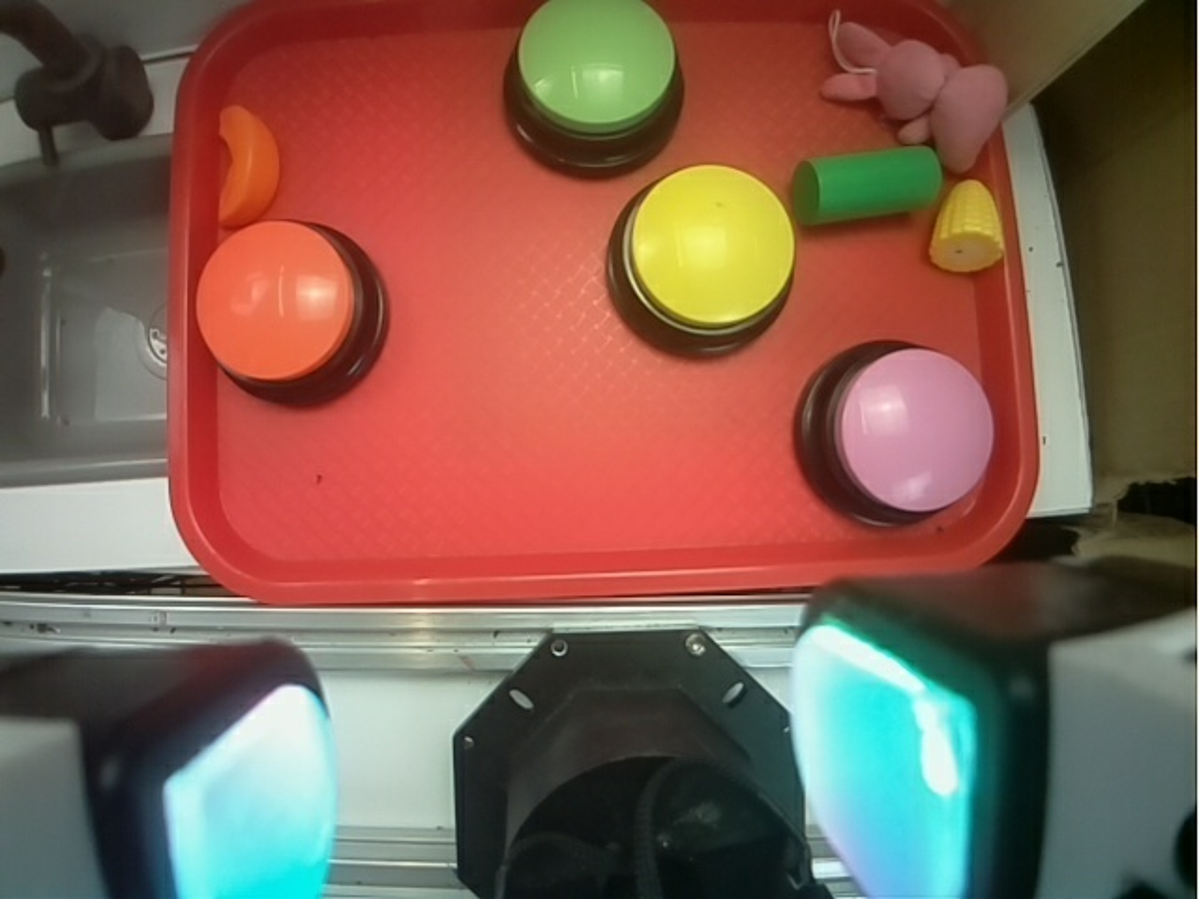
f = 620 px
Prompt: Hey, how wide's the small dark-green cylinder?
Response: 3 cm

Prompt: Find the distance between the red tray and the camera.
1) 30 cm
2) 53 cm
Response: 1)

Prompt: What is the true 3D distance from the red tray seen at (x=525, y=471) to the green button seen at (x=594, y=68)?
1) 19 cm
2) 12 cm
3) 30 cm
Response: 1)

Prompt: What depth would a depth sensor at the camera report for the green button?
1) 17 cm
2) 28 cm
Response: 2)

